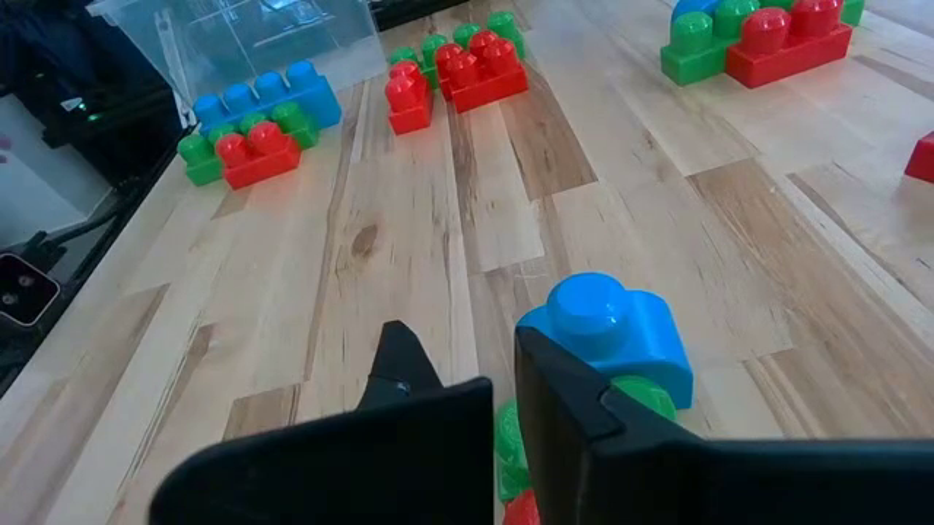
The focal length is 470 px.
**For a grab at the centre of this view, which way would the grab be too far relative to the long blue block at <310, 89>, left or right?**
Right

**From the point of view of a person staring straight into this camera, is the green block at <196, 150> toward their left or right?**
Right

